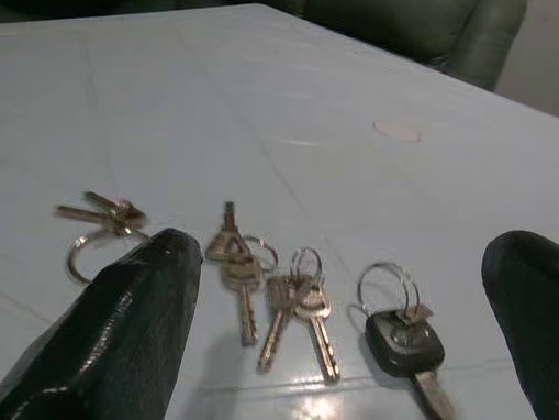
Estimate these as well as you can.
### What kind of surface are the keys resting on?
A smooth white tabletop

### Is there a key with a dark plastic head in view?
Yes, there is a key with a dark plastic head.

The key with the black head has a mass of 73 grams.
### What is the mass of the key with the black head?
The key with the black head has a mass of 73 grams.

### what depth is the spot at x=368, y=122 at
17.9 inches

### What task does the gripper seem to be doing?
Reaching to pick up keys

